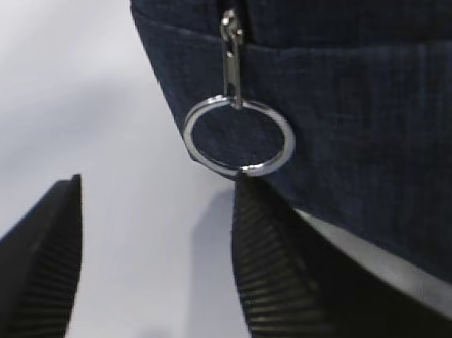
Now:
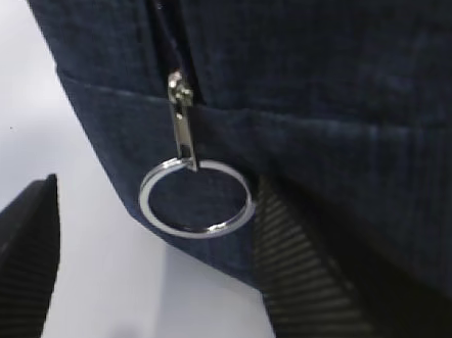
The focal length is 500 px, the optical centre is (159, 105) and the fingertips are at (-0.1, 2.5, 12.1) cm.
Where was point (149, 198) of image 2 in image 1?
[192, 133]
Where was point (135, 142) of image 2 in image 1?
[194, 80]
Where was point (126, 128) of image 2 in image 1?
[186, 65]
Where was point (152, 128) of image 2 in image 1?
[208, 66]
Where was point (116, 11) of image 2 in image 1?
out of view
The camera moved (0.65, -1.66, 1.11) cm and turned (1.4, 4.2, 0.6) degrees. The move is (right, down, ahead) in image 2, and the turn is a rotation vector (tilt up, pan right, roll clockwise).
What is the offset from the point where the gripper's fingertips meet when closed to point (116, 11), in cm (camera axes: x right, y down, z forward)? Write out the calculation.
In image 1: out of view, so can't triangulate
Depth by eye ≈ 11.0 cm
Right of the camera = (x − centre x) × depth ÷ focal length = (116 − 159) × 11.0 ÷ 500 = -0.9 cm
Down from the camera = (y − centre y) × depth ÷ focal length = (11 − 105) × 11.0 ÷ 500 = -2.1 cm
From the fingertips = (right, down, depth) − fingertips = (-0.9, -2.1, 11.0) − (-0.1, 2.5, 12.1) = (-0.8, -4.6, -1.1) cm
Between the fingers? no
